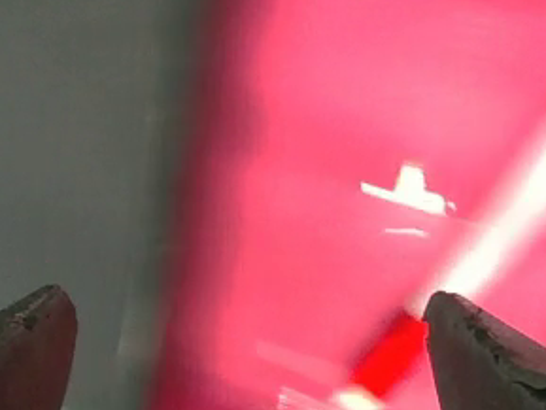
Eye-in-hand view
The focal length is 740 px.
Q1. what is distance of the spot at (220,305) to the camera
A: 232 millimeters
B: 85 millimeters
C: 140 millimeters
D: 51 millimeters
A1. A: 232 millimeters

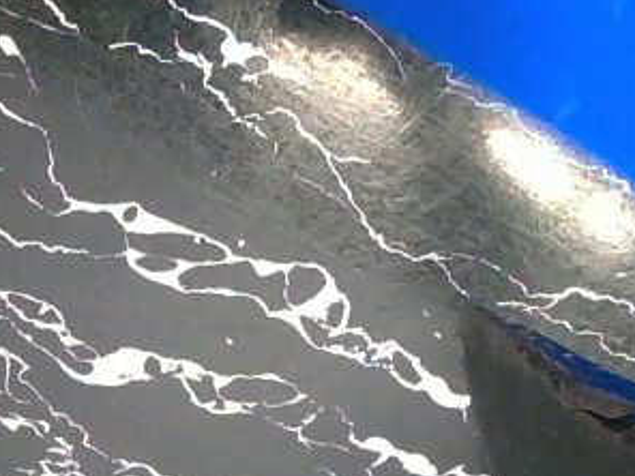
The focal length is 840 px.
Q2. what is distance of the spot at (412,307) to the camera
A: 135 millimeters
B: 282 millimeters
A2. B: 282 millimeters

